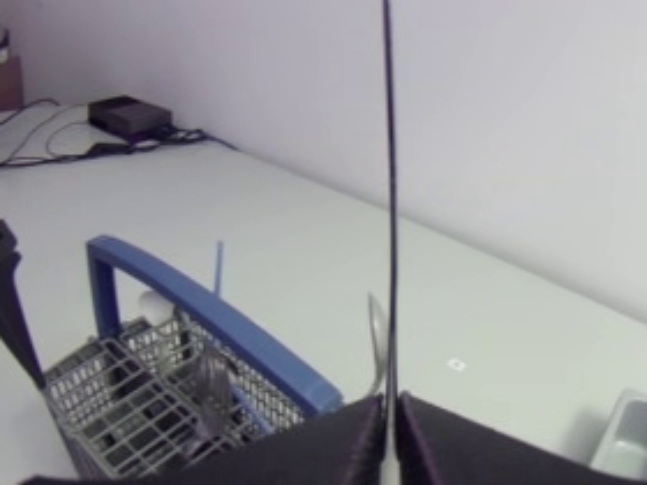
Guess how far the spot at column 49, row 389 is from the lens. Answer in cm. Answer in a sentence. The camera is separated from the spot at column 49, row 389 by 32.7 cm.
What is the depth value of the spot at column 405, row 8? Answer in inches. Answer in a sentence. From the viewpoint of this photo, the spot at column 405, row 8 is 29.8 in away.
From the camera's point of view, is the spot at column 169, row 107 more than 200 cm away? Nope
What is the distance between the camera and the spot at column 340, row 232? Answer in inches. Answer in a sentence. The spot at column 340, row 232 sits 32.0 in from the camera.
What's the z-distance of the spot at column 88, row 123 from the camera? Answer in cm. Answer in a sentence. The camera sees the spot at column 88, row 123 at a depth of 124.5 cm.
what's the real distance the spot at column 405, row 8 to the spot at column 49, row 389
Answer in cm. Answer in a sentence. The Euclidean distance from the spot at column 405, row 8 to the spot at column 49, row 389 measures 71.0 cm.
